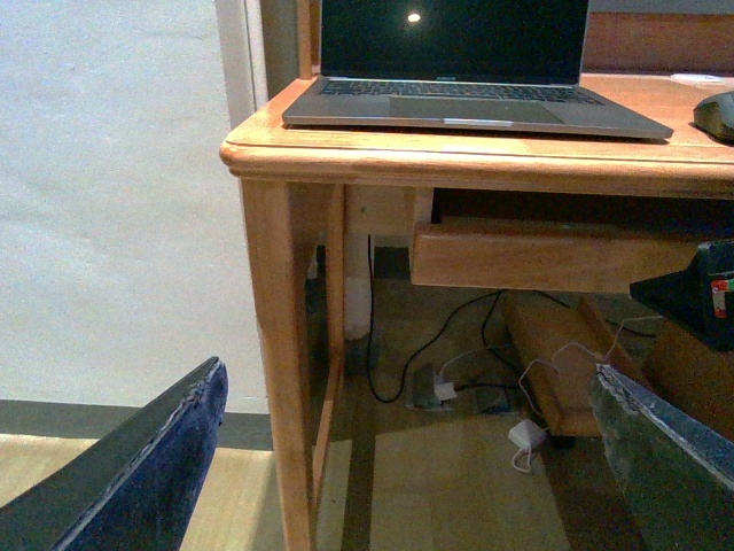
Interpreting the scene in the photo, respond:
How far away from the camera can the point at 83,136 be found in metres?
0.622

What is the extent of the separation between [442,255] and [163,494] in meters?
0.299

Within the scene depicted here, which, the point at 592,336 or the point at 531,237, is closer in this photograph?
the point at 531,237

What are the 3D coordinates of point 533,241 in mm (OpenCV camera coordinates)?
(128, -31, 350)

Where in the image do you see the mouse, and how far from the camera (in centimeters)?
(717,113), 37.1 centimeters

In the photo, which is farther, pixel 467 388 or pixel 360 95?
pixel 467 388

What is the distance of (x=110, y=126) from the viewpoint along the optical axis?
61.5 centimetres

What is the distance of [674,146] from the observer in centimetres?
34.7

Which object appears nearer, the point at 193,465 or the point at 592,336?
the point at 193,465

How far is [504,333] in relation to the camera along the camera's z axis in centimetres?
135.5

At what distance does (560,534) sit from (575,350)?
0.459m

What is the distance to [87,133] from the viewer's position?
0.620 m

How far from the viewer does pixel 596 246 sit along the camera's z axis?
0.353 metres

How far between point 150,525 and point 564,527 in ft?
3.226

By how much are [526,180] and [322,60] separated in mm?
328

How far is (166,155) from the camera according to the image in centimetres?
63.6

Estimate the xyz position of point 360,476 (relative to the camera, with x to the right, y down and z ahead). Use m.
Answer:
(-0.012, 0.403, 0.943)

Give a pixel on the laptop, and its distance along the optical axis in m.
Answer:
(459,69), 0.530 m

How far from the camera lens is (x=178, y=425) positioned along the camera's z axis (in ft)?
0.259
